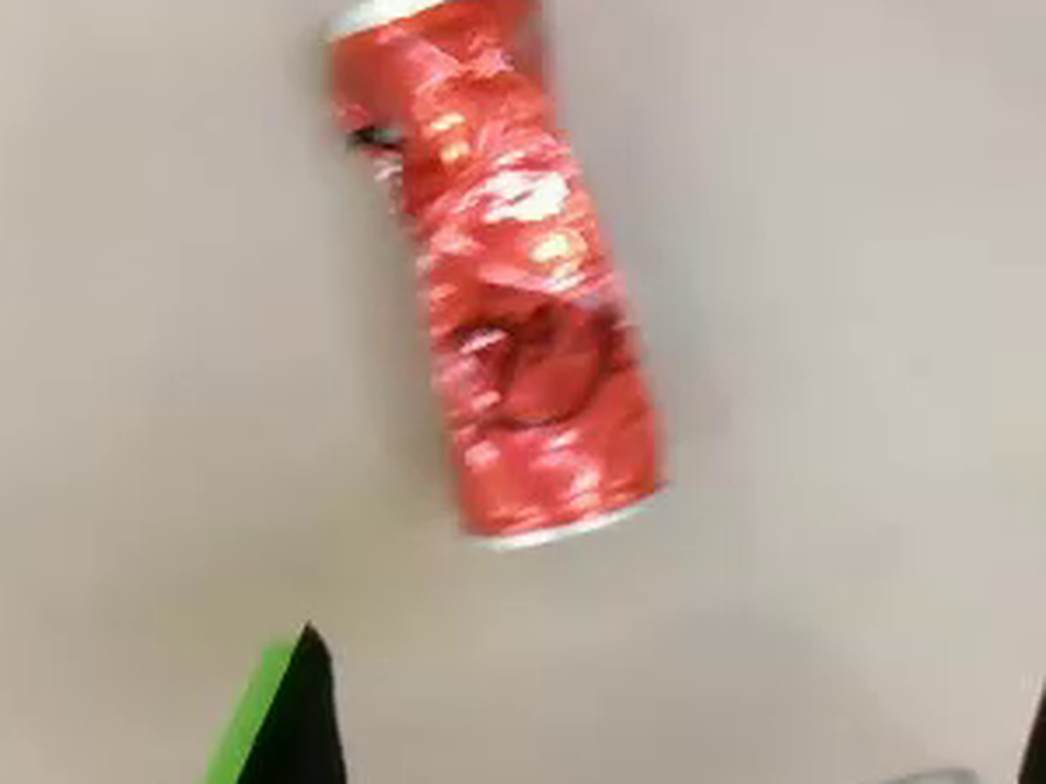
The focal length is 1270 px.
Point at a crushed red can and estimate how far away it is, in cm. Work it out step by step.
Position in the image: (439, 64)
Opposite edges: (418, 277), (596, 227)
Span in pixels = √((596 − 418)² + (277 − 227)²) = 185 px
Actual span ≈ 4.2 cm
Depth = focal length × actual span / span in pixels = 1270 × 4.2 / 185 = 28.8 cm
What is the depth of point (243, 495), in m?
0.322
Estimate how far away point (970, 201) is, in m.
0.341
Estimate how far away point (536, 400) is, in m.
0.286
